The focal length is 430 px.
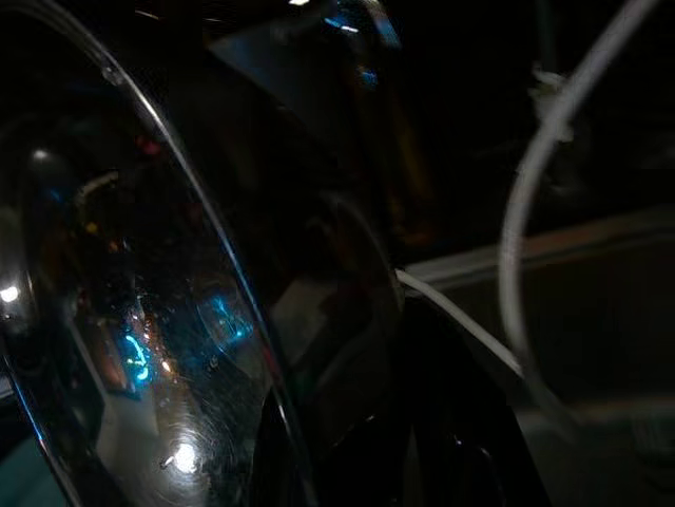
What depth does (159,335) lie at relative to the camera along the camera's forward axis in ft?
0.54

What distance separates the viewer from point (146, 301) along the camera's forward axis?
0.536 ft

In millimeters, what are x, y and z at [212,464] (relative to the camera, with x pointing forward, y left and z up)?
(157, 45, -81)

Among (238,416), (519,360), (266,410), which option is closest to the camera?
(266,410)

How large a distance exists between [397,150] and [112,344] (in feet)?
1.06

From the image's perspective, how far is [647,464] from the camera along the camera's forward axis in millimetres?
404

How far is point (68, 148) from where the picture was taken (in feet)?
0.47

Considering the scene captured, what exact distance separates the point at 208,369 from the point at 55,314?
0.07m

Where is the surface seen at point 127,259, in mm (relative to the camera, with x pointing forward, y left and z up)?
(158, 77, -5)

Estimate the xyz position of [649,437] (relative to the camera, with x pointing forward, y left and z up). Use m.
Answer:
(0.415, -0.314, -0.191)

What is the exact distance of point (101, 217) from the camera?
0.15 meters

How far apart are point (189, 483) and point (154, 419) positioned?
2.8 cm

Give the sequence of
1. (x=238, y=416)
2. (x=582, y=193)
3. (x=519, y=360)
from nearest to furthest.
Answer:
(x=238, y=416) < (x=519, y=360) < (x=582, y=193)

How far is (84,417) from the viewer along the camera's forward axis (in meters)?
0.17

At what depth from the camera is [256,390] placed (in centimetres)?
14.7

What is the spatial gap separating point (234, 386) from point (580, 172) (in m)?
0.41

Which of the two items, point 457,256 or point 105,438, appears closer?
point 105,438

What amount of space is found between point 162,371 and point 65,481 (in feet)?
0.17

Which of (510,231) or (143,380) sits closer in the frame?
(143,380)

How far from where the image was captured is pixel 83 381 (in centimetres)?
17.0

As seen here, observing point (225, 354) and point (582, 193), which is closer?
point (225, 354)

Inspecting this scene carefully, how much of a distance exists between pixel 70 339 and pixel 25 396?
0.03 m

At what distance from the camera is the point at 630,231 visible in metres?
0.39
